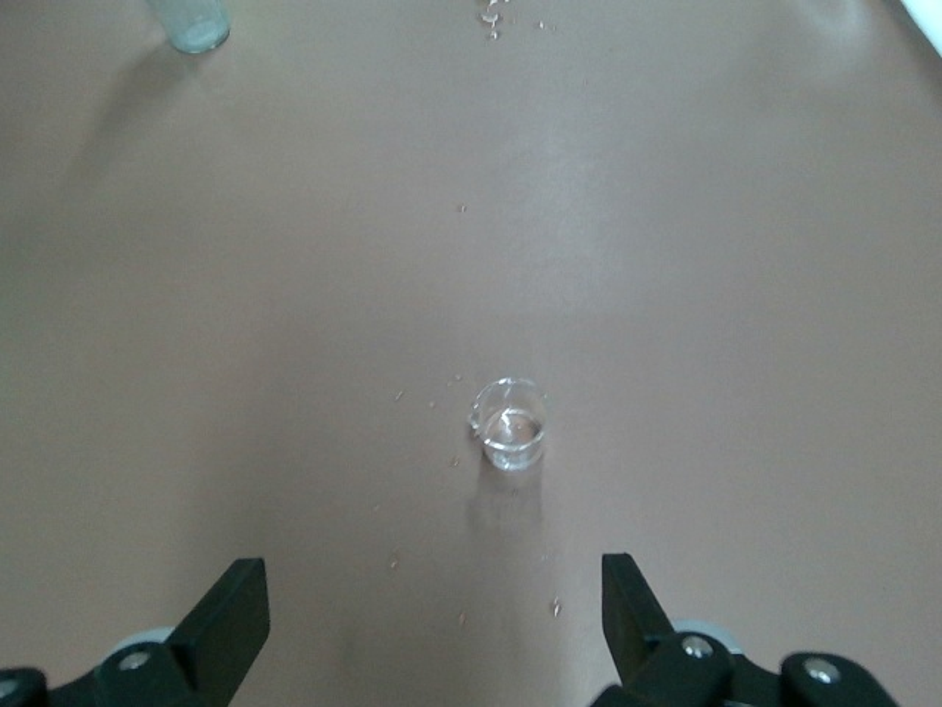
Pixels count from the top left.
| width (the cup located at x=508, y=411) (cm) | 5.6 |
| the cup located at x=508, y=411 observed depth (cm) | 43.0 |
